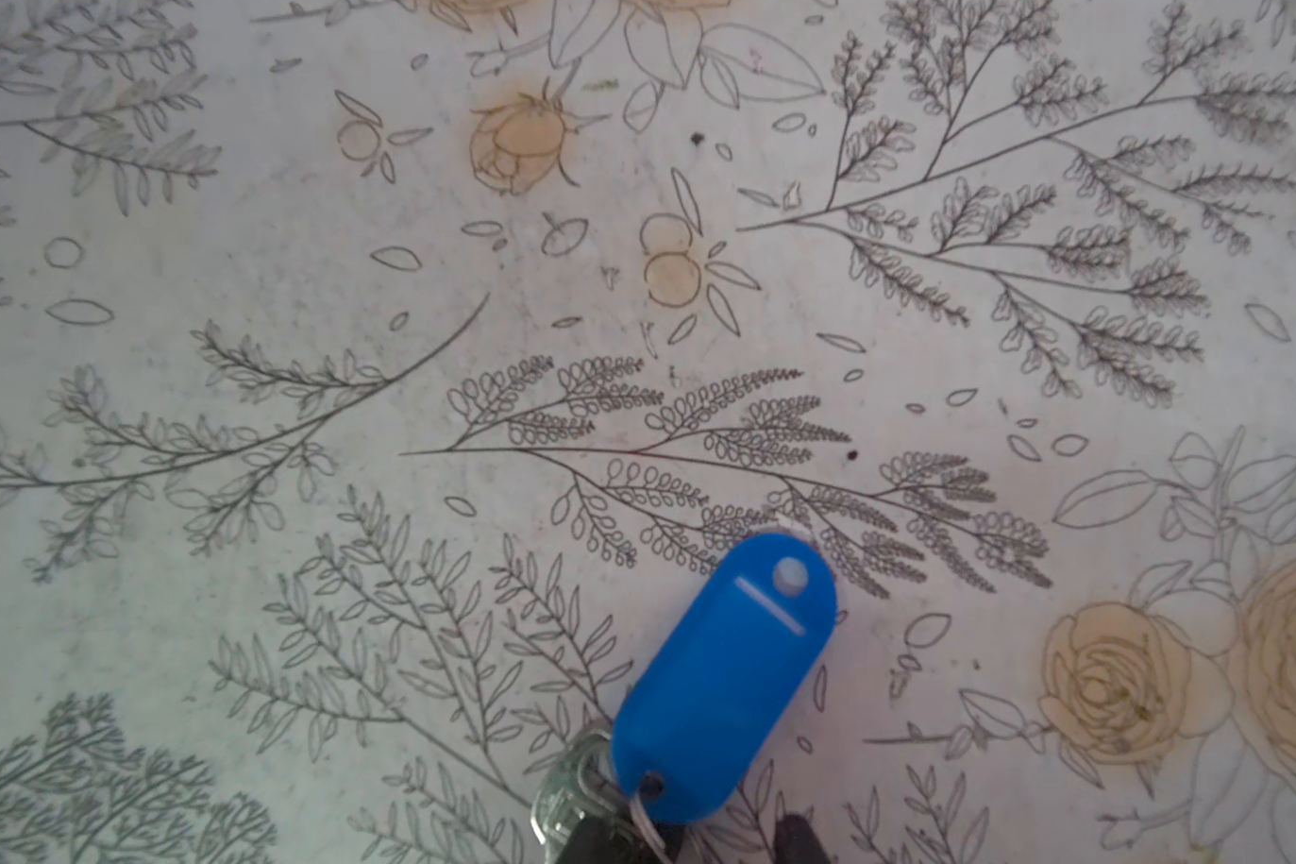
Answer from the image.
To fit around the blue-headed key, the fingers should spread 0.8 inches.
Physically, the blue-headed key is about 1.8 inches in length.
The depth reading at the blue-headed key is 3.9 inches.
